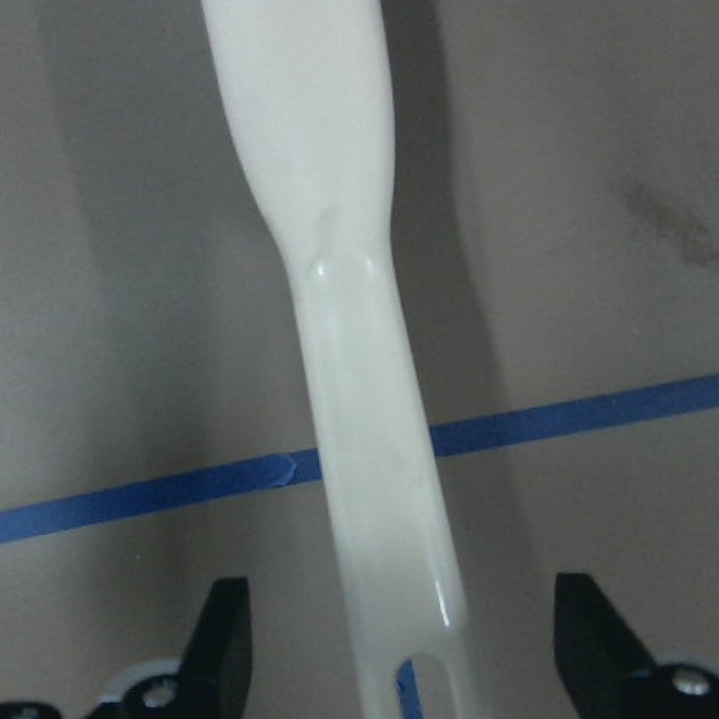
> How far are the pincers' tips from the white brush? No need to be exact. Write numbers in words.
Twelve centimetres
